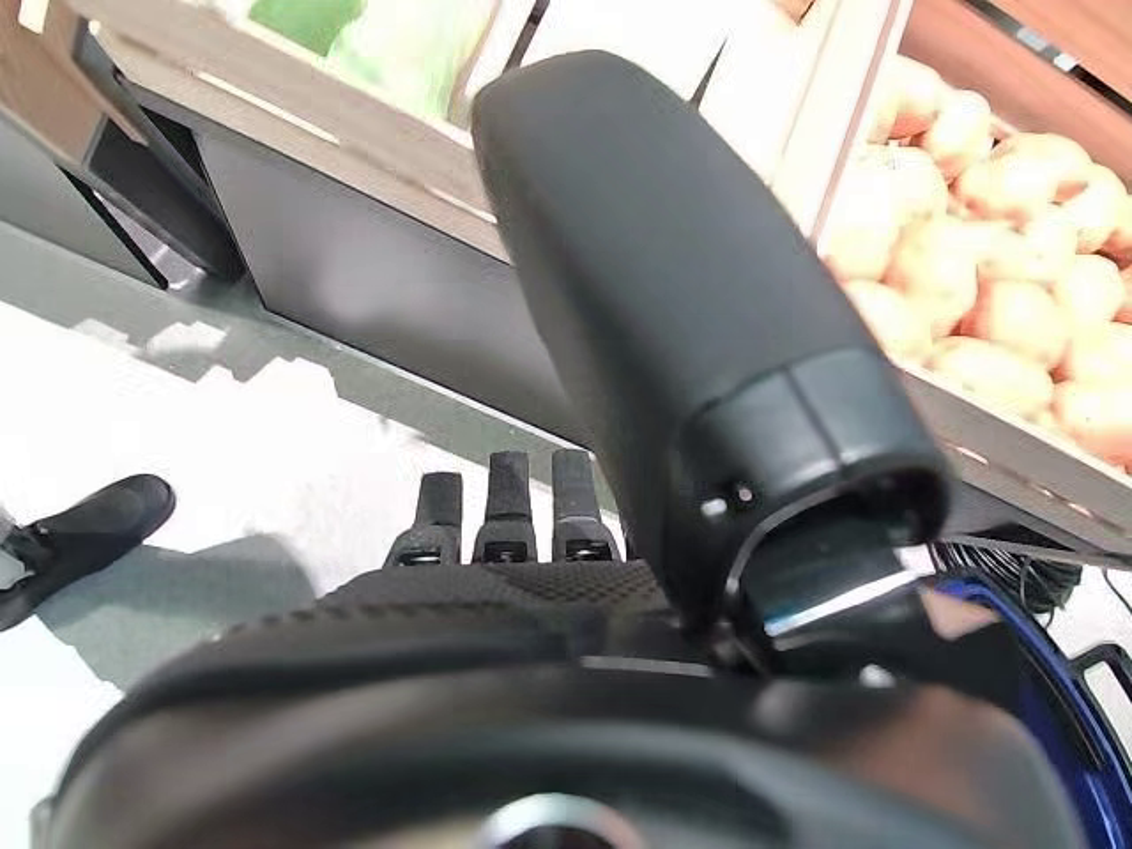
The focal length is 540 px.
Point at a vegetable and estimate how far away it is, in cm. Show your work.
Position in the image: (984, 370)
Endpoints: (936, 347), (1049, 403)
Size in the image = sqrt((1049 - 936)^2 + (403 - 347)^2) = 126 px
True size ≈ 8.9 cm
Distance from the camera = focal length * true size / size in the image = 540 * 8.9 / 126 = 38.1 cm
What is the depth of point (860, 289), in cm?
35.6
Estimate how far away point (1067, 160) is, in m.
0.429
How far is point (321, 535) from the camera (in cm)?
62.7
